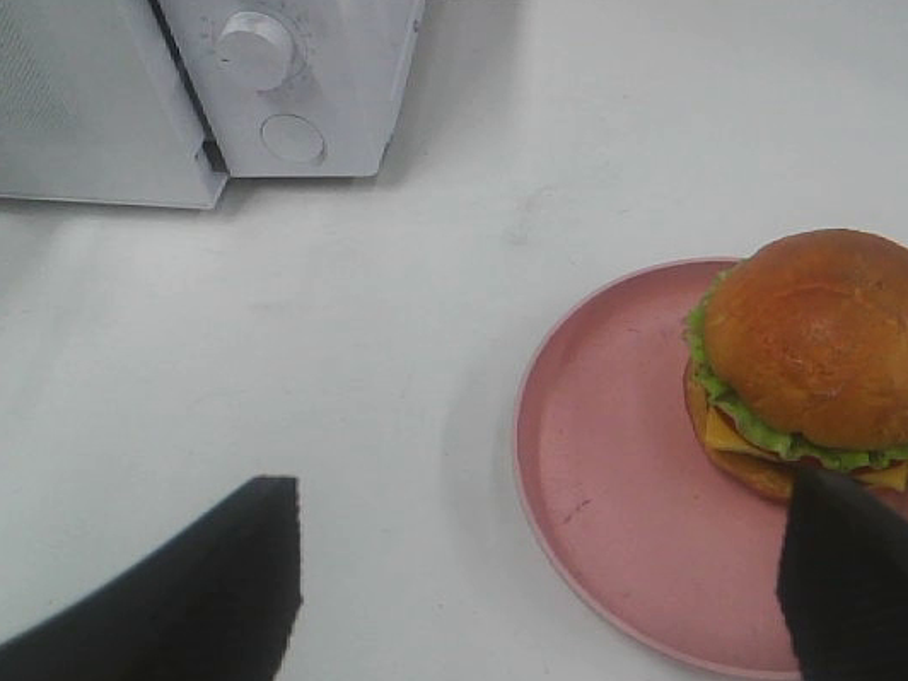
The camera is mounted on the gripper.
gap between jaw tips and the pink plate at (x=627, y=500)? 27.2 centimetres
